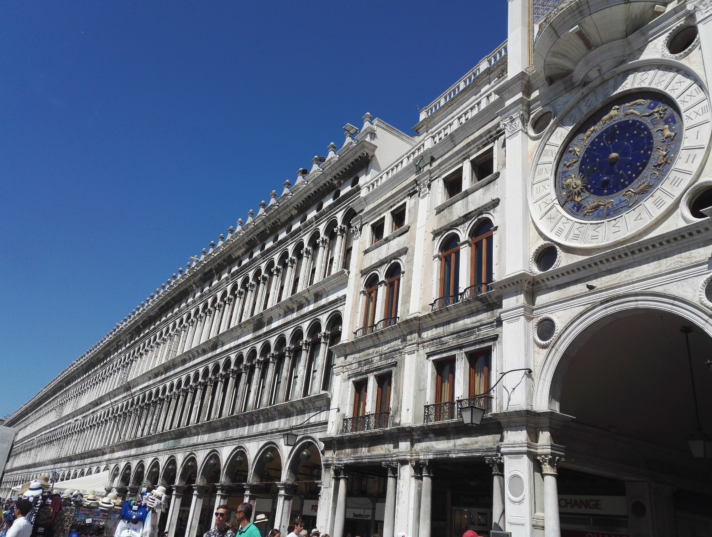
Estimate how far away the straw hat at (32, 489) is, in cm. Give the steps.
Edges: (22, 493), (42, 493)
Real size ≈ 34.3 cm
Apparent size = 42 - 22 = 20 px
Focal length ≈ 570 px
Depth = focal length · real size / apparent size = 570 · 34.3 / 20 = 977.5 cm
